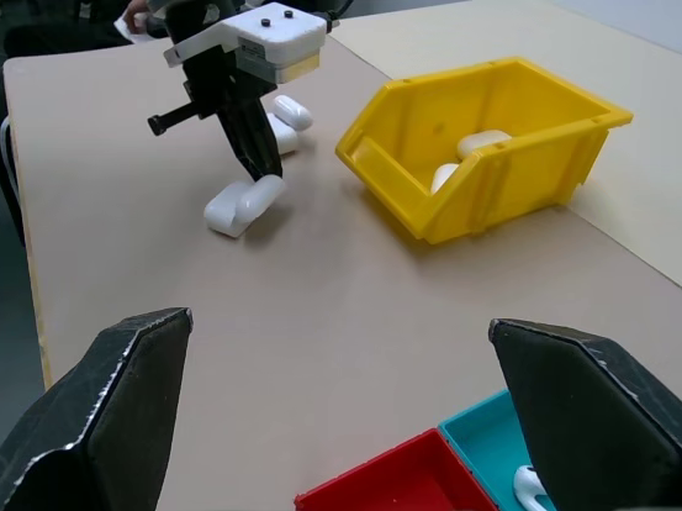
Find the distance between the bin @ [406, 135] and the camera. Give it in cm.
38.5 centimetres
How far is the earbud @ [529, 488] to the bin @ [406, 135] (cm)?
27.3 centimetres
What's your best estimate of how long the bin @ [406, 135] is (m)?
0.188 metres
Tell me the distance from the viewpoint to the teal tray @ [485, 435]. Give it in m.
0.236 metres
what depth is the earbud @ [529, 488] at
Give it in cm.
21.3 centimetres
